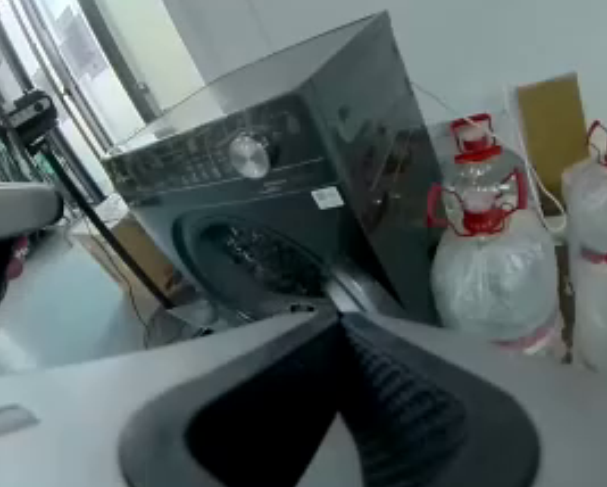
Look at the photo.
Comparing how far pixel (369, 119) and pixel (96, 353) are from the camera, the nearer is pixel (369, 119).
The z-distance from the camera to pixel (255, 83) is 54 centimetres.
Between pixel (369, 119) and pixel (255, 287), the distance is 56 centimetres.
